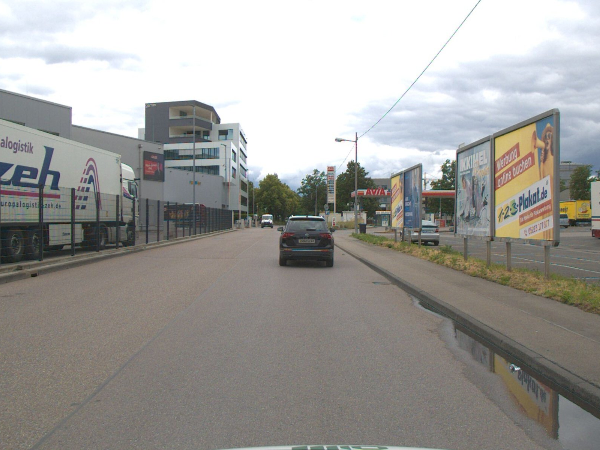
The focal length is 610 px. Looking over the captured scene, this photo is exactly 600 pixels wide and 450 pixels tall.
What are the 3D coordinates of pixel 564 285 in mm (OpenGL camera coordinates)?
(5226, -1140, -11908)

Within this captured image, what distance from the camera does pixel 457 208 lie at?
2010 cm

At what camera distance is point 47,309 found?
10.1 m

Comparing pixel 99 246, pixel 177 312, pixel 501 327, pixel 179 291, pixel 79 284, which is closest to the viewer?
pixel 501 327

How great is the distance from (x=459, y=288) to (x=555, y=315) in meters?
3.80

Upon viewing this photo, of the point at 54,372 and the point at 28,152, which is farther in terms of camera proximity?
the point at 28,152

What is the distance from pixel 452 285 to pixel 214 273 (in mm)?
6865

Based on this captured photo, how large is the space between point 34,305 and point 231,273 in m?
6.99

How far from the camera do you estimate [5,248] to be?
1499cm

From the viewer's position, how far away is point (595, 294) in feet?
34.7

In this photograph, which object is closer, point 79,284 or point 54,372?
point 54,372

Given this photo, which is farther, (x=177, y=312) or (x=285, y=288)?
(x=285, y=288)

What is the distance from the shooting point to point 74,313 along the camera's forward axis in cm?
975

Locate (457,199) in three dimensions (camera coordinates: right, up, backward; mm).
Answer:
(5236, 804, -20090)

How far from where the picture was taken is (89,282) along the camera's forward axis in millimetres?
14383

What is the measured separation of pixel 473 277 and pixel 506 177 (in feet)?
8.93

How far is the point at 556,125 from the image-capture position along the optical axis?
12682 millimetres

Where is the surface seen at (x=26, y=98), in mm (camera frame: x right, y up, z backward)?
(-19337, 8505, -43028)

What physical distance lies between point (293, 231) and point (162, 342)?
11721 millimetres

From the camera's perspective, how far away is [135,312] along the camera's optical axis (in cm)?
983

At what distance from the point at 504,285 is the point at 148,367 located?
29.7 feet

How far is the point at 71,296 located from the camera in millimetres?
11697

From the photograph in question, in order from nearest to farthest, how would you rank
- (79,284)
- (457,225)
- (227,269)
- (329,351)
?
(329,351)
(79,284)
(227,269)
(457,225)
